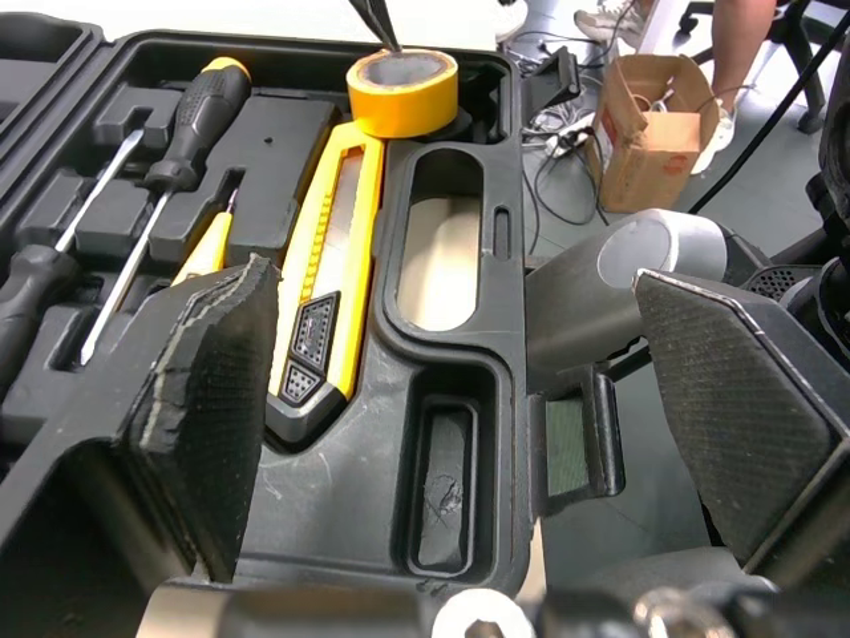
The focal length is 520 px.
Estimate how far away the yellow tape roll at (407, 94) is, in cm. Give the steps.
Real size: about 4.5 cm
Endpoints: (349, 94), (457, 94)
Size in pixels = 457 - 349 = 108 px
Depth = focal length * real size / size in pixels = 520 * 4.5 / 108 = 21.7 cm
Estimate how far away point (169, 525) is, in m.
0.061
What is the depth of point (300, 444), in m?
0.152
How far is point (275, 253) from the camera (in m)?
0.185
